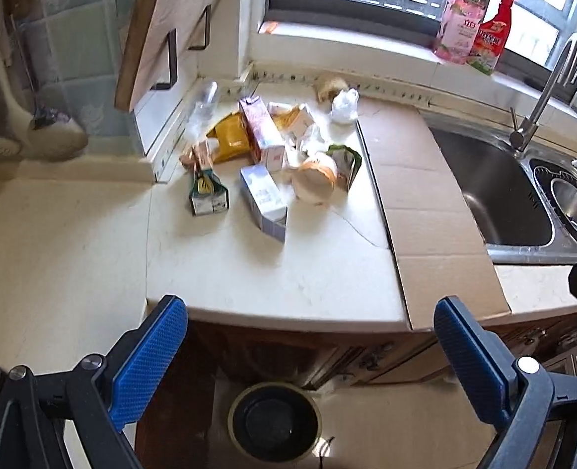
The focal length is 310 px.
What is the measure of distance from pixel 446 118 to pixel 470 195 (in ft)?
0.772

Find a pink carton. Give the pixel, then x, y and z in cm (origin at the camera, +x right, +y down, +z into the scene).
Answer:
[262, 132], at (-3.9, -14.7, 42.6)

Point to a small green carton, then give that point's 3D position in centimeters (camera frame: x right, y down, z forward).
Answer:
(207, 195), at (-10.4, -4.9, 38.1)

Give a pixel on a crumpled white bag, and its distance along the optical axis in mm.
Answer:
[344,106], 516 mm

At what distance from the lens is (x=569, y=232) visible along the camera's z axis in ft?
1.502

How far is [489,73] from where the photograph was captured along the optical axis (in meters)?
0.591

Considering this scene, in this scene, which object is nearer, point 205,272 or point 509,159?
point 205,272

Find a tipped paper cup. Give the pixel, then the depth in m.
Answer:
(316, 180), 0.394 m

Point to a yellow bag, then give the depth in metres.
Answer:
(229, 135), 0.443 metres

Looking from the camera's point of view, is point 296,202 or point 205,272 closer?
point 205,272

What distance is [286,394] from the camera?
2.597ft

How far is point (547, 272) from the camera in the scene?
0.377m

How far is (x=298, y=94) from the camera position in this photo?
2.007 feet

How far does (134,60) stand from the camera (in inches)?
9.43

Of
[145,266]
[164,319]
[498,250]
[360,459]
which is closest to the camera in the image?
[164,319]

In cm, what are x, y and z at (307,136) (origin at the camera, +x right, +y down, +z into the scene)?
(2.9, -15.7, 47.5)

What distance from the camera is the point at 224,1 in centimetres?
42.4

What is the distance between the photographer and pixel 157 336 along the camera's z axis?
9.3cm

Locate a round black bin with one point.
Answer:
(274, 421)

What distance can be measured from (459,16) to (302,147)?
534 millimetres

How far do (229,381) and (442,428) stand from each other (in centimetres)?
79.0

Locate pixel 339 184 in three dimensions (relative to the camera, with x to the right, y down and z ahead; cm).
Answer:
(7.6, -7.5, 45.2)

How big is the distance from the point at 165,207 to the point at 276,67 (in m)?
0.432
